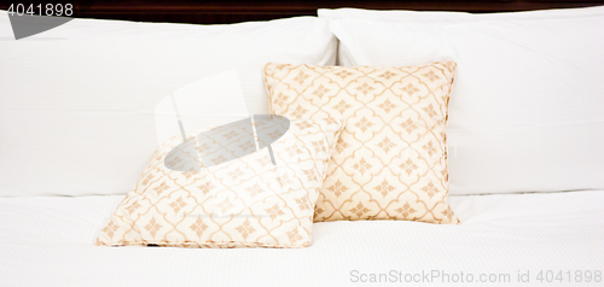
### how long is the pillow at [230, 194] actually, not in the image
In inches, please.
18.9 in

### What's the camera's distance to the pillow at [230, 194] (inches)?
44.5 in

